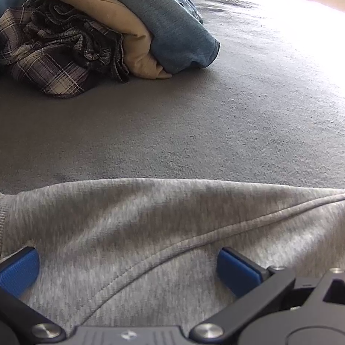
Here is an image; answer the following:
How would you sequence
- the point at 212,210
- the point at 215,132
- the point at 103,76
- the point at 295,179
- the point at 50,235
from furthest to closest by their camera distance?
the point at 103,76, the point at 215,132, the point at 295,179, the point at 212,210, the point at 50,235

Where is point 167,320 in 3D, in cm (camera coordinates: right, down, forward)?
(0.0, 7.7, 13.0)

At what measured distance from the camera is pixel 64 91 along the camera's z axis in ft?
0.904

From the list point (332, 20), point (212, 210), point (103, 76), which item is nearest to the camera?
point (212, 210)

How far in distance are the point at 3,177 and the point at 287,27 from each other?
1.764ft

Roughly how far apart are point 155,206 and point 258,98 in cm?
18.7

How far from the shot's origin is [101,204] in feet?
0.514

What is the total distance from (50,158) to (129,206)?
10.5 cm

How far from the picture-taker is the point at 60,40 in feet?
0.898

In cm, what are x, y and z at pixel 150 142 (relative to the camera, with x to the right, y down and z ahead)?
(-1.9, -2.5, 23.3)

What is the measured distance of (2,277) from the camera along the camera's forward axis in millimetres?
85

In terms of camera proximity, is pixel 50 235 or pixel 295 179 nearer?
pixel 50 235

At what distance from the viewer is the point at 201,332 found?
0.202ft

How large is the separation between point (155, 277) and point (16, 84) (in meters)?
0.307

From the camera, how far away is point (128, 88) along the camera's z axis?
0.953ft

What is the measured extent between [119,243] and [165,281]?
34mm

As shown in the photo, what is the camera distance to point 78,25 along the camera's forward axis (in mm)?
270

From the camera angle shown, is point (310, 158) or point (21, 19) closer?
point (310, 158)

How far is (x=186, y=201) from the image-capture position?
163 mm

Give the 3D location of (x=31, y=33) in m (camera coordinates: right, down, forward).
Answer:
(-0.163, -0.174, 0.272)

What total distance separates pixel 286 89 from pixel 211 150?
0.484ft

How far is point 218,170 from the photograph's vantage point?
0.698 ft
